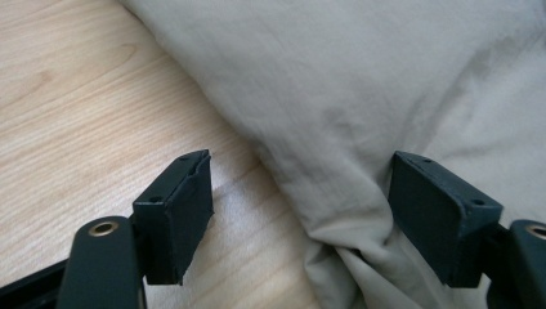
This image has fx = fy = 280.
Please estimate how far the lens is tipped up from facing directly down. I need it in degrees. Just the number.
30

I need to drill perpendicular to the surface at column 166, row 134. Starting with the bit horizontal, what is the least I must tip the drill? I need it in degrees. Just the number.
90

